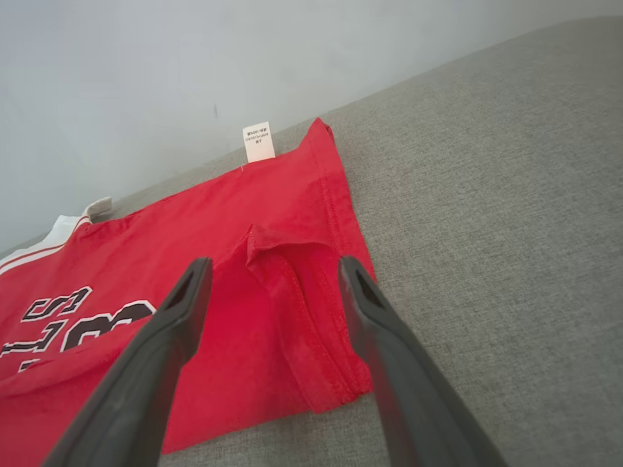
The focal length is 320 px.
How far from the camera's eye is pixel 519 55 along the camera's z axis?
0.919 ft

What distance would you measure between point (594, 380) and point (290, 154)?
0.731 ft

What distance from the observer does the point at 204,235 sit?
23.0 cm

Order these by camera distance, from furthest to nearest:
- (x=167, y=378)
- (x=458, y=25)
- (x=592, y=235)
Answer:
(x=458, y=25) > (x=592, y=235) > (x=167, y=378)

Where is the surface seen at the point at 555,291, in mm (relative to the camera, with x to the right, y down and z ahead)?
(104, 25, 142)

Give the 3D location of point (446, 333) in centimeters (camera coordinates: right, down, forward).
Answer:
(5.8, 4.3, 14.3)

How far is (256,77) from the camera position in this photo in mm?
429

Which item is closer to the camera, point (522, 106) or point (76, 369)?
point (76, 369)

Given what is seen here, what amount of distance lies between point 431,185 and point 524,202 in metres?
0.048

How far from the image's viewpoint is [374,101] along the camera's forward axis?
30.2 centimetres

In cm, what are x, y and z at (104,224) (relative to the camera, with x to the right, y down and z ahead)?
(-20.1, -0.9, 29.3)

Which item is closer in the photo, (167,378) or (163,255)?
(167,378)

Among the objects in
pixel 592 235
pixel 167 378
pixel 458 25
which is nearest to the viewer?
pixel 167 378

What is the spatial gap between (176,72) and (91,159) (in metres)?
0.209

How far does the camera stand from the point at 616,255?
14.5 centimetres

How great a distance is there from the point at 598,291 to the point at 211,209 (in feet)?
0.766

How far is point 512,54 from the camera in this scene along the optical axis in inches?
11.21

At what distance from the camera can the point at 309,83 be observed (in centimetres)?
44.3

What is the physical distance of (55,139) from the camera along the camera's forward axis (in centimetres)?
44.7

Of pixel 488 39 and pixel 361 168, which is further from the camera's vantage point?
pixel 488 39

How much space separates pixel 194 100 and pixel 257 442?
1.437 ft

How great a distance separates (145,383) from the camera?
61 mm

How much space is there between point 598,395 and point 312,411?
0.105 meters
